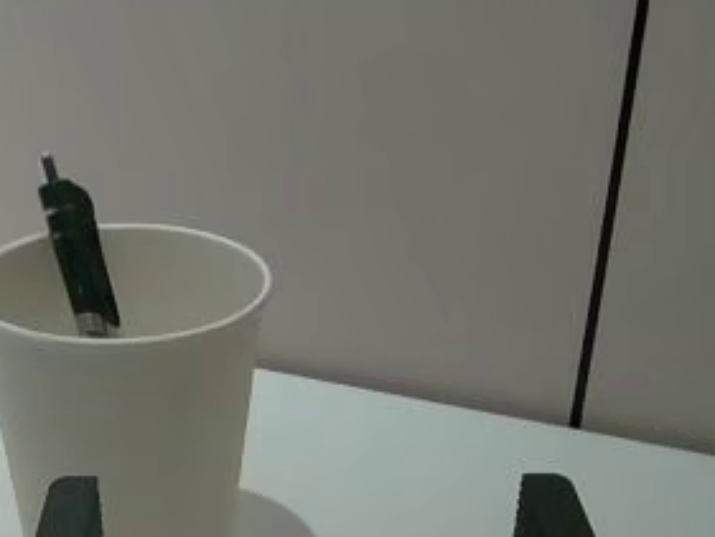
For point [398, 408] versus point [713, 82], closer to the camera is point [713, 82].
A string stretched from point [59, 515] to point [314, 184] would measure 0.303 meters.
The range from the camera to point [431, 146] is 0.426 meters.
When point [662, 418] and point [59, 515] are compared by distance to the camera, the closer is point [59, 515].
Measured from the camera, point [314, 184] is 0.445 meters away.
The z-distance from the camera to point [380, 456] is 0.417 meters.
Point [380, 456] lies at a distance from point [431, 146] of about 0.131 meters.
